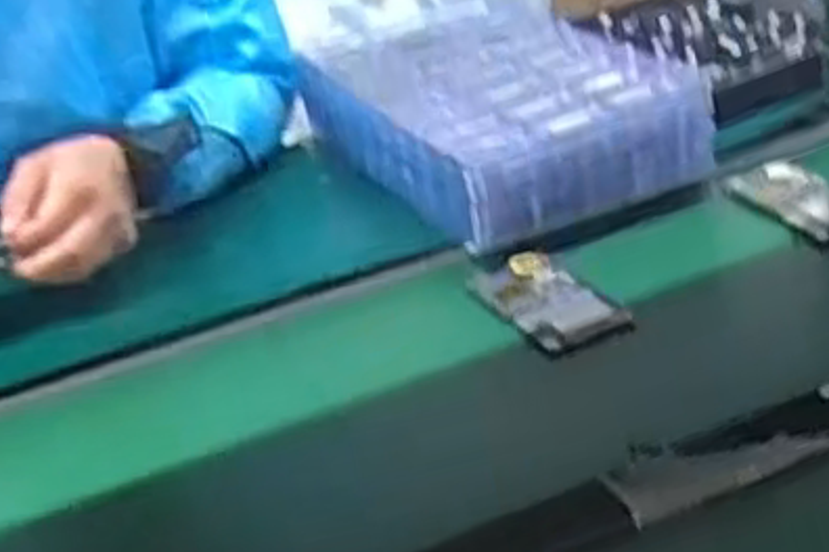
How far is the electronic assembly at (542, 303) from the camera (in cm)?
89.0
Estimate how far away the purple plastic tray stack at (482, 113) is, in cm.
110.8
